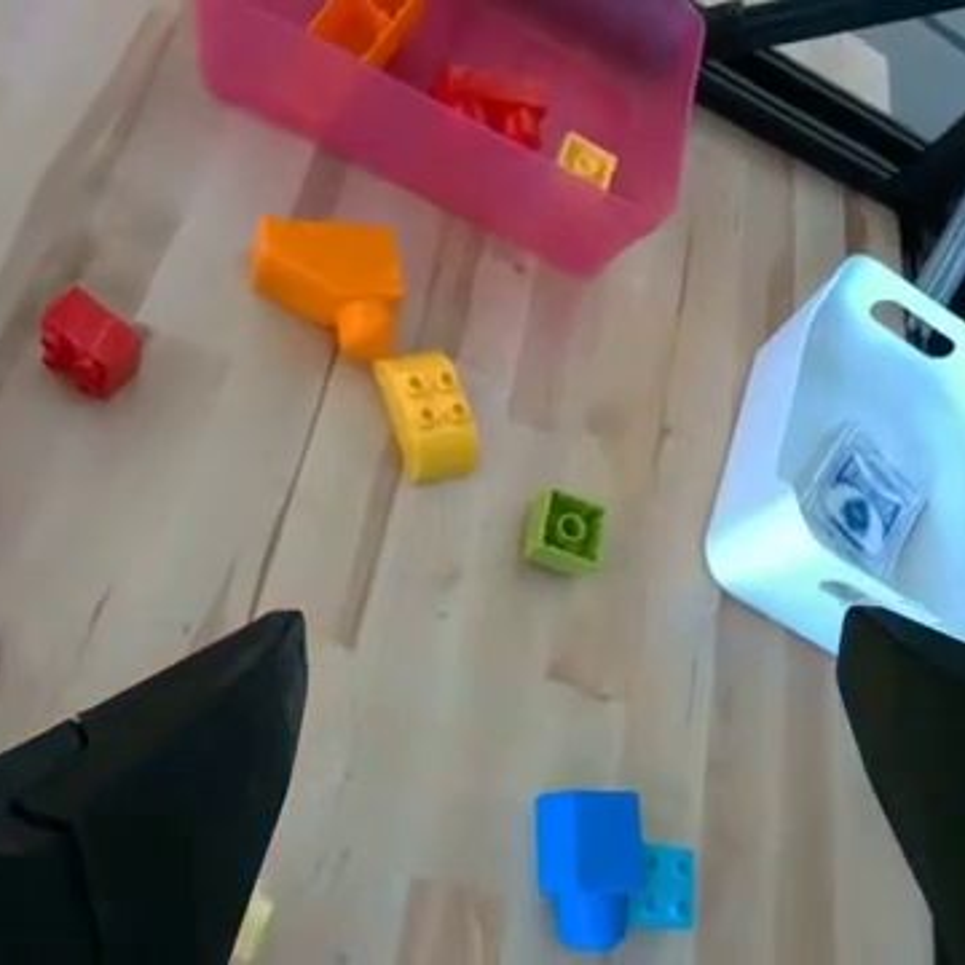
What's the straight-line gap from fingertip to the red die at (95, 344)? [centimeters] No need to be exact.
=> About 29 cm.
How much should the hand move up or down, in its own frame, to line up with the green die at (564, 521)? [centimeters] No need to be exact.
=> You'd move 10 cm down.
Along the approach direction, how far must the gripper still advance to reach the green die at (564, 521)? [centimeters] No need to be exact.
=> About 28 cm along the axis.
